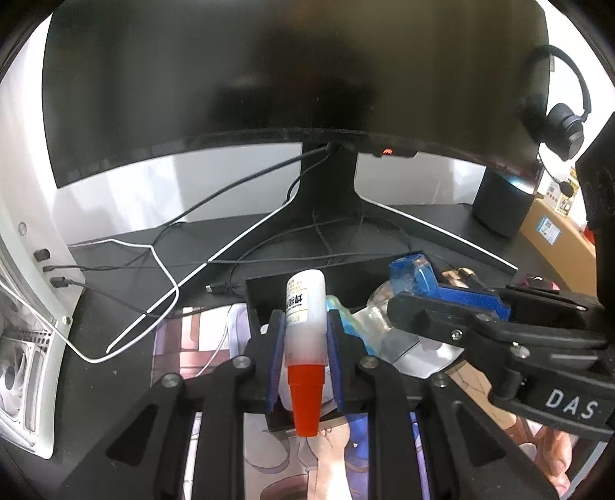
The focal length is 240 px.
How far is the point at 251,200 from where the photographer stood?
538 millimetres

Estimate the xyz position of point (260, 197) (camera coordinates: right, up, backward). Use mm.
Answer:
(-106, 136, -539)

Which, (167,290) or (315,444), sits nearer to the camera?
(315,444)

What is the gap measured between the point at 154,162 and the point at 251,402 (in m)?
0.539

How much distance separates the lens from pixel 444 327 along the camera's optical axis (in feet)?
0.274

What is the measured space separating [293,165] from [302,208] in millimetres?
184

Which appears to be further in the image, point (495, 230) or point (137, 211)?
point (137, 211)

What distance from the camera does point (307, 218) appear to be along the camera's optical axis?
378 mm

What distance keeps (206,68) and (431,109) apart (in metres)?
0.185

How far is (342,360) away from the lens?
0.081 metres

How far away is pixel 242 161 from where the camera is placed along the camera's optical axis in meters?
0.476

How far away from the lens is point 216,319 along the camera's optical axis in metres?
0.234

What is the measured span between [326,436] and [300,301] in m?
0.131

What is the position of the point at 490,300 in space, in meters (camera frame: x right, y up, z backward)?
(0.097, -0.024, -0.094)

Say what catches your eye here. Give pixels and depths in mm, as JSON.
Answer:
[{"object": "orange-capped white bottle", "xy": [306, 319], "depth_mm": 110}]

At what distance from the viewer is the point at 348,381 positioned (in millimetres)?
71

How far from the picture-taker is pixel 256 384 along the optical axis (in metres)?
0.071
